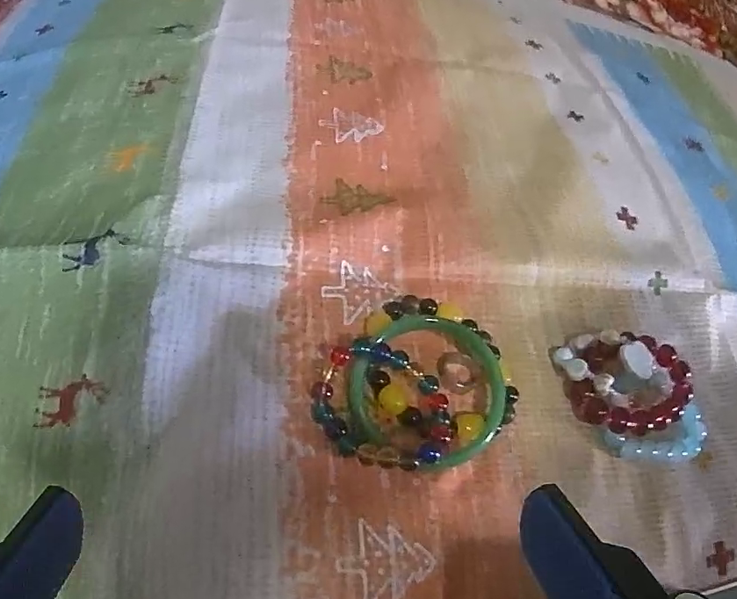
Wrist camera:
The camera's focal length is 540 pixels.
In camera coordinates, pixel x=190, y=194 has a depth of 28.9 centimeters.
In camera coordinates, pixel x=236, y=356 has a depth of 24.1 centimeters.
In camera coordinates, pixel x=213, y=404 has a depth of 22.5 centimeters.
In camera coordinates, pixel x=395, y=100 has a depth of 37.5 centimeters.
In camera coordinates, pixel x=405, y=92 has a depth of 38.3 centimeters.
In camera coordinates, pixel x=581, y=97 has a depth of 43.3 centimeters.
The picture puts pixel x=408, y=465 at a depth of 22.6 centimeters.
